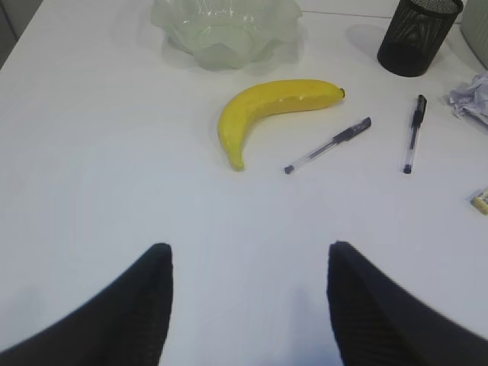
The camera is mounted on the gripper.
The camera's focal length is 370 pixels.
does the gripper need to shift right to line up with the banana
yes
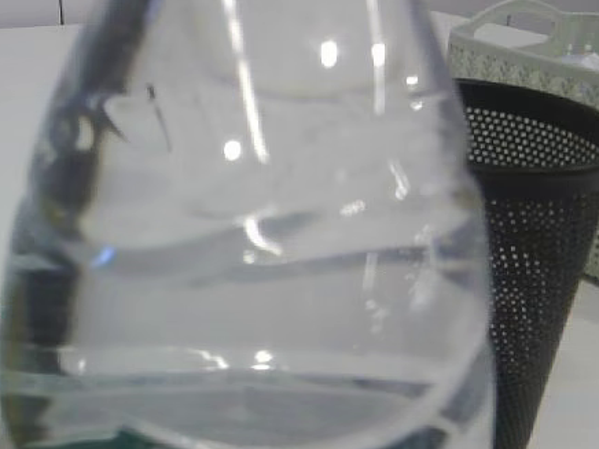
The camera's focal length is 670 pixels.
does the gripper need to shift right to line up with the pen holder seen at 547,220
yes
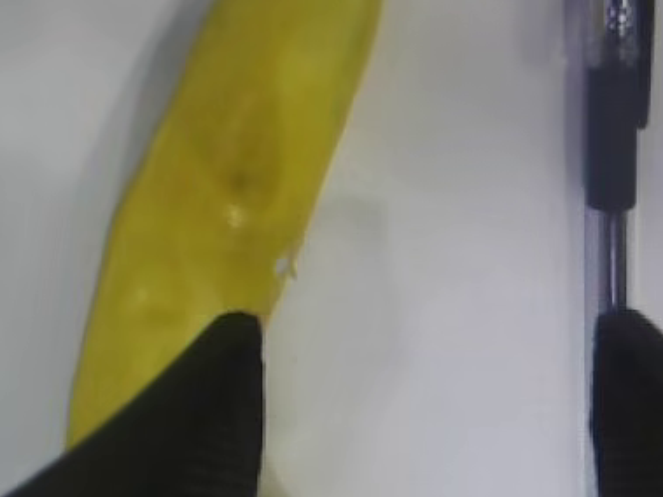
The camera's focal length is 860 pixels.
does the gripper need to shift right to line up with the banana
no
